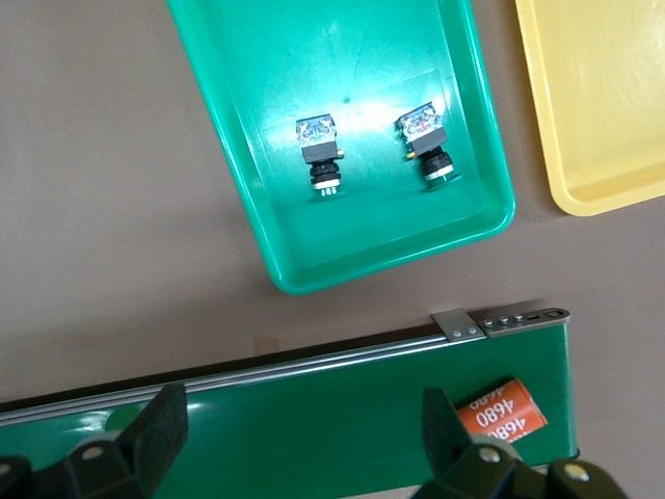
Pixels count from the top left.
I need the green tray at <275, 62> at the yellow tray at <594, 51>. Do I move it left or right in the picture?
right
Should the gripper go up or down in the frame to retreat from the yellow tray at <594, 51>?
down
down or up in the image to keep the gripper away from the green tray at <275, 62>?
down
